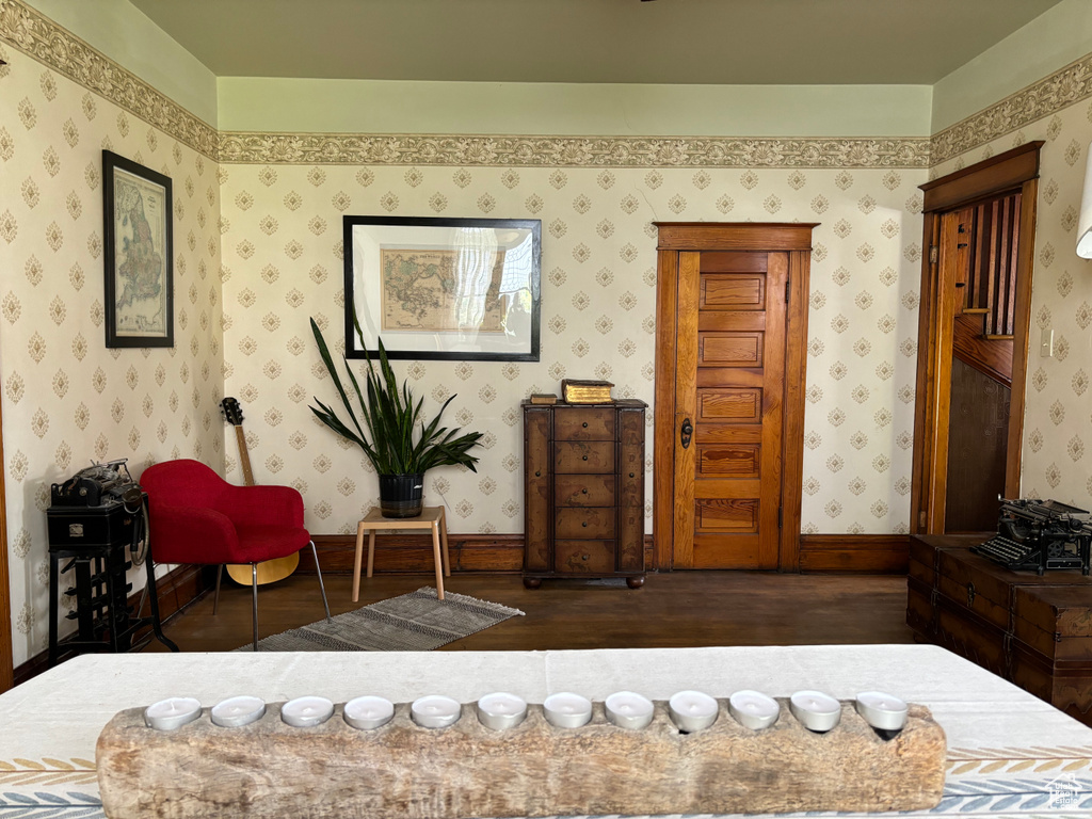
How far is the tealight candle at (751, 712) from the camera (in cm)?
93.4
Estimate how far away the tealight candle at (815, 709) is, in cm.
92.4
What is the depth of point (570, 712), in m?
0.920
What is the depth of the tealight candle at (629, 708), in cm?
93.2
